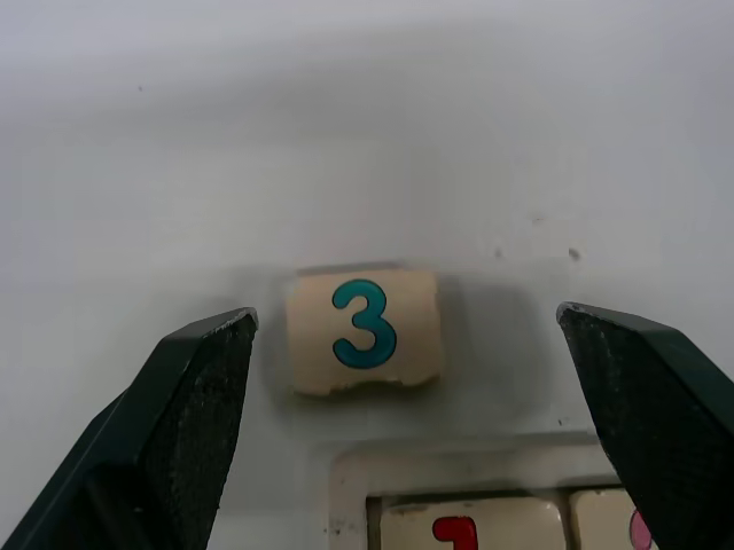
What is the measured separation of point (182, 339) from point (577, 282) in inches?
3.78

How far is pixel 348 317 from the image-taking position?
0.355 ft

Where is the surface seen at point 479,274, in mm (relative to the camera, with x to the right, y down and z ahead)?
(29, 0, 117)

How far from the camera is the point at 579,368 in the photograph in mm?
93

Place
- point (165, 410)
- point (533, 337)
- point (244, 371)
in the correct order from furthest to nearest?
point (533, 337) → point (244, 371) → point (165, 410)

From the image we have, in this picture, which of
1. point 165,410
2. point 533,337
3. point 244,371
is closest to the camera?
point 165,410

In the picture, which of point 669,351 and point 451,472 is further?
point 451,472

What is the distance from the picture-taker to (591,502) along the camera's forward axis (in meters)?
0.093

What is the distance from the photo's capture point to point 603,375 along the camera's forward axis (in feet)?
0.275

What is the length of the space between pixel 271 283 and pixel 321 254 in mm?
15

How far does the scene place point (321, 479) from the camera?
9.8 centimetres

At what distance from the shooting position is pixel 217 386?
7.8cm

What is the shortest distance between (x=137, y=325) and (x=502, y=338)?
91 millimetres

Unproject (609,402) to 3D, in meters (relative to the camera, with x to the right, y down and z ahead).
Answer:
(0.044, 0.024, 0.082)

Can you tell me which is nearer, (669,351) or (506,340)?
(669,351)

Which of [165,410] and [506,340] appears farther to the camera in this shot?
[506,340]

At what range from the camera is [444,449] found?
101 mm

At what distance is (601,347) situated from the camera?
0.085 metres

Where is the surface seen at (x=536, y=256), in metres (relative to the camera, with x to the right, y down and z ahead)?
(0.045, -0.005, 0.120)

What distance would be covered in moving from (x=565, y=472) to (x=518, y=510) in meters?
0.014

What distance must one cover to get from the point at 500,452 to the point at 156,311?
89mm

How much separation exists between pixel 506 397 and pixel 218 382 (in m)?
0.065

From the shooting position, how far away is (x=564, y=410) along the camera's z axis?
10.5 centimetres
